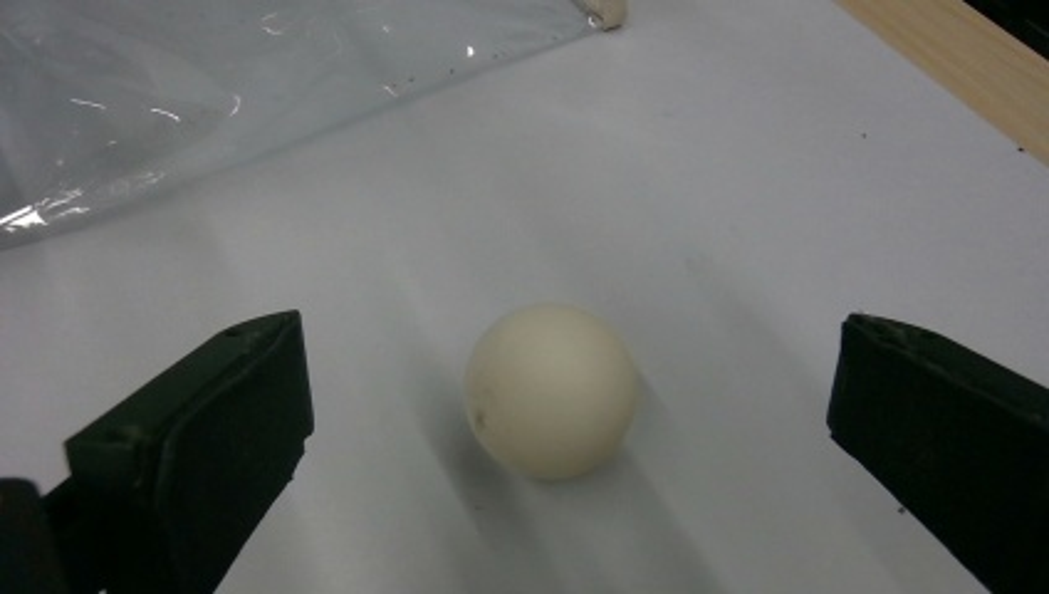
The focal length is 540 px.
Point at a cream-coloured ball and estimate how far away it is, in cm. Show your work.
Location: (552, 372)
Opposite edges: (551, 305), (551, 478)
Apparent span = 478 − 305 = 173 px
Actual span ≈ 3.7 cm
Depth = focal length × actual span ÷ apparent span = 540 × 3.7 ÷ 173 = 11.5 cm
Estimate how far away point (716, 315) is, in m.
0.158
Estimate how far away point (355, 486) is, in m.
0.131
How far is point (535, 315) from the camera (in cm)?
11.8
